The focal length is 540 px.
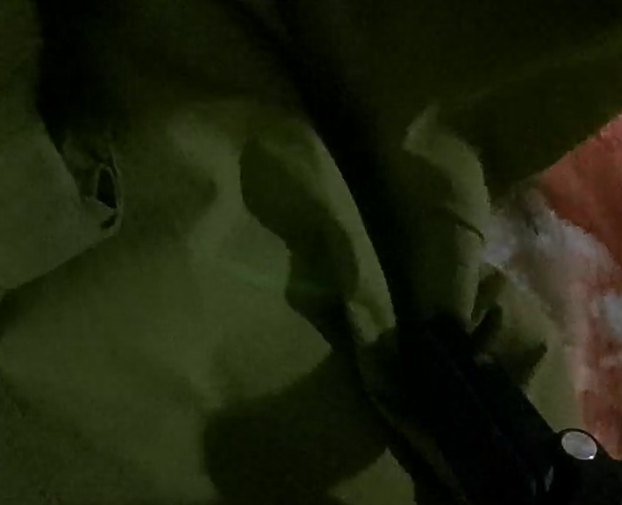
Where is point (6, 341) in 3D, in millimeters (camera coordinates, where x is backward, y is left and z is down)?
(-90, 56, 19)

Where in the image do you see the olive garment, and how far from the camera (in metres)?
[157, 148], 0.101 metres

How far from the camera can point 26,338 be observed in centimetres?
9.1

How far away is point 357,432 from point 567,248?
74 mm

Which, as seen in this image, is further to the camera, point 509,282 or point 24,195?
point 509,282

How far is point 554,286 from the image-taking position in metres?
0.128

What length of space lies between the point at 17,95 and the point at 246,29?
5.0 cm

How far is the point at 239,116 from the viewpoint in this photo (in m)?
0.104

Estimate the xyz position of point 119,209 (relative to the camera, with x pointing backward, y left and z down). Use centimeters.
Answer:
(-10.0, 3.7, -0.8)

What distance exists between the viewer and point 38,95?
0.098 meters

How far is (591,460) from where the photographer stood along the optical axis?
73 millimetres

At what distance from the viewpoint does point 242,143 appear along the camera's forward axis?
0.104 metres

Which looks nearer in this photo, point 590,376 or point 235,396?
point 235,396

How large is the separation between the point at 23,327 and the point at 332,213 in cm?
6.4

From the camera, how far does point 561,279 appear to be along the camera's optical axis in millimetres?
130

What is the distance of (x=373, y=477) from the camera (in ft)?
0.334

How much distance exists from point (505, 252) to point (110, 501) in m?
0.103
